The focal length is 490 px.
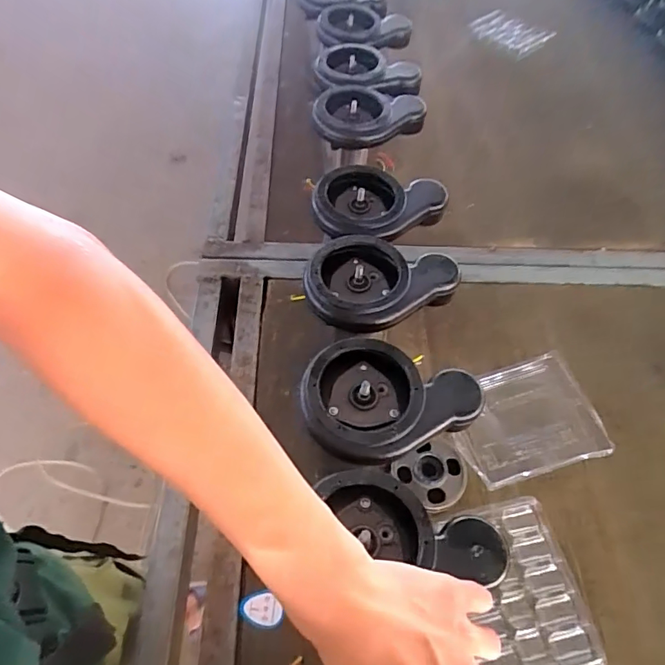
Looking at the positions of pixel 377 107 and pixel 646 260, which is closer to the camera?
pixel 377 107

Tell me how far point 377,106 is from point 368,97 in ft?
0.080

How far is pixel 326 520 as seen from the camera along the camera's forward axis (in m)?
0.281

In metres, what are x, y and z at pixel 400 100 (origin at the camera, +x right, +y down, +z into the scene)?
(0.102, -0.349, 0.730)

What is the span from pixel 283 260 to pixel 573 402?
46.5cm

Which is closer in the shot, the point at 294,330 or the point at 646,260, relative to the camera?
the point at 294,330

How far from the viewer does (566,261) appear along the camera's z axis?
0.808m

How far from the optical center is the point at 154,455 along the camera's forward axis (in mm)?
259

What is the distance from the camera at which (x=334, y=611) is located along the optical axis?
26.1 cm

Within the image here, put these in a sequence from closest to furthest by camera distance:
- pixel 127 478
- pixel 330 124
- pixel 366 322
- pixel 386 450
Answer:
pixel 386 450, pixel 366 322, pixel 330 124, pixel 127 478

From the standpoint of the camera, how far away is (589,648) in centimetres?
48.9

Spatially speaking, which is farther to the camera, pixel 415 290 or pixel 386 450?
pixel 415 290

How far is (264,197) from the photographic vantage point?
0.838 metres

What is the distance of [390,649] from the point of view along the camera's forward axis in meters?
0.266

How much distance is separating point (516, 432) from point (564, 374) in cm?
10.9

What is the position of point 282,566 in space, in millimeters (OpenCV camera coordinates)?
(-27, 125, 260)

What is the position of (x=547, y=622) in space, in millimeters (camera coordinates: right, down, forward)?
(221, 299, 500)

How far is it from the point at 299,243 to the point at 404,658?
647 millimetres

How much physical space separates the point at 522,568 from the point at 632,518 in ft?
0.544

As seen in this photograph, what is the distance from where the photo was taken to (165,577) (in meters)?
0.531

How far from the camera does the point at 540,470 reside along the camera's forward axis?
603mm

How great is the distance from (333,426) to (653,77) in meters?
1.340

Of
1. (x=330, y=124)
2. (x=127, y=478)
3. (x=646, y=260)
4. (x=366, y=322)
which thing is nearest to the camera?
(x=366, y=322)
